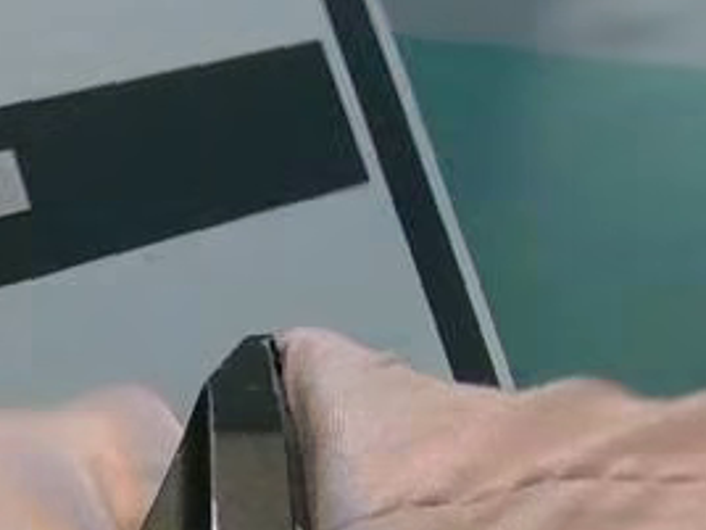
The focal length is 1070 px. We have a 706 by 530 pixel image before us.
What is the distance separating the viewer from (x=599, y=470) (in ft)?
0.269

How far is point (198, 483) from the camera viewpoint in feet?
0.264

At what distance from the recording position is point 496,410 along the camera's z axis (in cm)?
9.0

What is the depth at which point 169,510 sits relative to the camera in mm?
78

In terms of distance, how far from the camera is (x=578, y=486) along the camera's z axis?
0.264 ft

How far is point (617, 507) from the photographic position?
0.260ft
